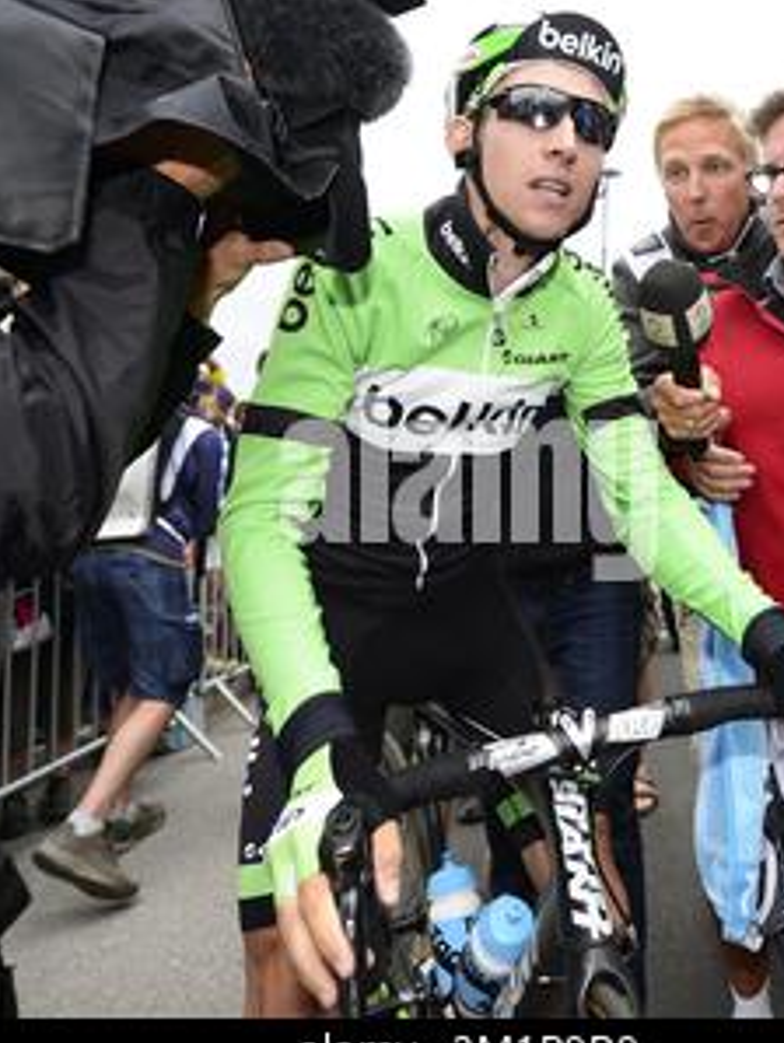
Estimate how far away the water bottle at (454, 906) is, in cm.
198.5
